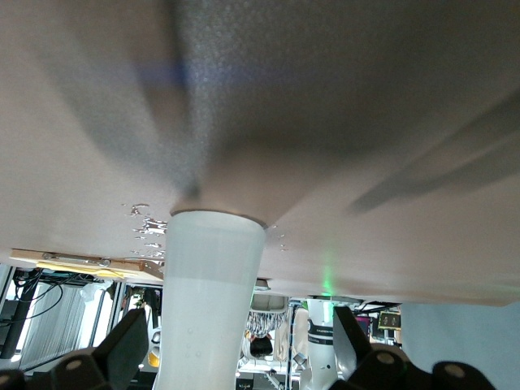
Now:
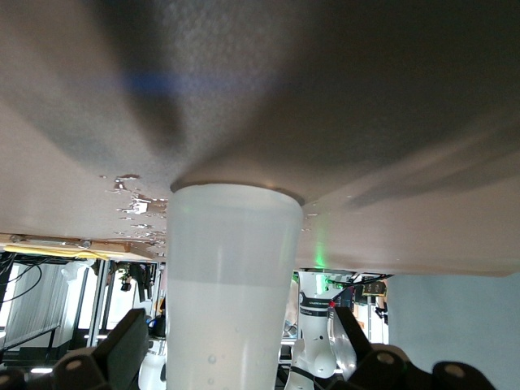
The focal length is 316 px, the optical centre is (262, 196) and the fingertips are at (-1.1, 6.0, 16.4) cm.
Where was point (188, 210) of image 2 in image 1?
[180, 229]
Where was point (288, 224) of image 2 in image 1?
[251, 241]
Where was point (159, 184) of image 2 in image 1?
[163, 210]
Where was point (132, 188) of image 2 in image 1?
[144, 213]
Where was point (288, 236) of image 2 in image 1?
[251, 251]
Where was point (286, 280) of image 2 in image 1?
[248, 289]
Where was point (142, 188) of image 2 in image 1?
[151, 213]
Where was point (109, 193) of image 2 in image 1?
[127, 217]
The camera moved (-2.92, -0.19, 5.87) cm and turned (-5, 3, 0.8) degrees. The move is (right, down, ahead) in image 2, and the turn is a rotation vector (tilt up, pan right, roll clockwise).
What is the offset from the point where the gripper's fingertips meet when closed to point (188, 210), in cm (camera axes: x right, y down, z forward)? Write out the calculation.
Same point in image 1: (180, 229)
Lens distortion: small
Corrected for the turn = (180, 229) rotated by (5, -3, -0.8) degrees = (163, 203)
Parallax in x = 163 - 188 = -25 px
Pixels from centre = 163 - 262 = -99 px
Depth = (focal length * move right - pixels from centre * move ahead) / parallax = (316 * (-2.92) - (-99) * 5.87) / (-25) = (-922.72 - (-581.13)) / (-25) = -341.59 / (-25) = 13.7 cm
Right of the camera = (x - centre x) * depth / focal length = (188 - 262) * 13.7 / 316 = -3.2 cm
Down from the camera = (y - centre y) * depth / focal length = (210 - 196) * 13.7 / 316 = 0.6 cm
From the fingertips = (right, down, depth) - fingertips = (-3.2, 0.6, 13.7) - (-1.1, 6.0, 16.4) = (-2.1, -5.4, -2.7) cm
Is that point where the fingertips would close? no
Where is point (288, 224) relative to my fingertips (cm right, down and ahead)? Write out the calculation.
Same point in image 1: (251, 241)
Lens distortion: small
Corrected for the turn = (251, 241) rotated by (5, -3, -0.8) degrees = (235, 213)
Parallax in x = 235 - 288 = -53 px
Pixels from centre = 235 - 262 = -27 px
Depth = (focal length * move right - pixels from centre * move ahead) / parallax = (316 * (-2.92) - (-27) * 5.87) / (-53) = (-922.72 - (-158.49)) / (-53) = -764.23 / (-53) = 14.4 cm
Right of the camera = (x - centre x) * depth / focal length = (288 - 262) * 14.4 / 316 = 1.2 cm
Down from the camera = (y - centre y) * depth / focal length = (224 - 196) * 14.4 / 316 = 1.3 cm
From the fingertips = (right, down, depth) - fingertips = (1.2, 1.3, 14.4) - (-1.1, 6.0, 16.4) = (2.3, -4.7, -2.0) cm
Is that point where the fingertips would close? no
